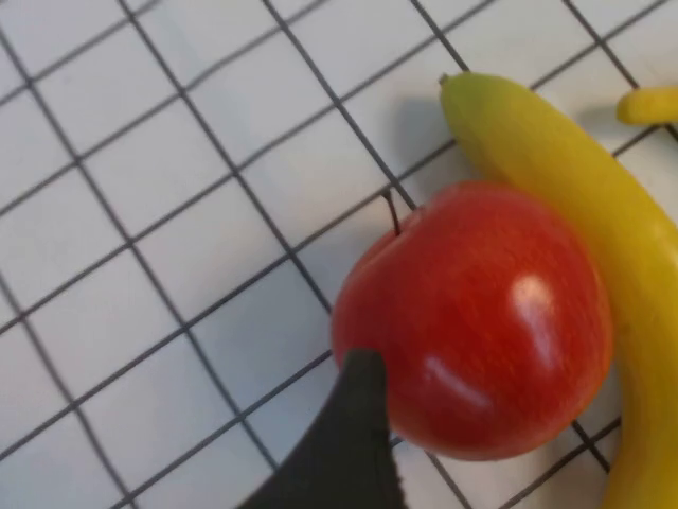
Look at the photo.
the depth at the banana at (593, 203)? Answer in cm.
=> The depth is 20.4 centimeters.
Is it the apple at (477, 317) or the spot at pixel (226, 283) that's closer to the camera?
=> The apple at (477, 317) is nearer the lens.
What is the distance between the camera and the spot at pixel (320, 340)? Answer in cm.
=> The depth is 23.7 centimeters.
Estimate the distance from the camera to the spot at pixel (283, 51). Answer in cm.
=> It's roughly 25.6 centimeters from the lens.
Work out how far the spot at pixel (338, 52) is from the camera's viewpoint. Answer in cm.
=> Estimated at 25.4 centimeters.
Report the point-to-point distance between the spot at pixel (670, 129) and the banana at (593, 203). Answer in cm.
=> Somewhere around 6.6 centimeters.
Is the separation between the spot at pixel (670, 129) and the camera under 48 centimeters?
=> Yes.
How far is the spot at pixel (131, 310) from me, looking through this camera? Answer in cm.
=> Roughly 24.4 centimeters from the viewpoint.
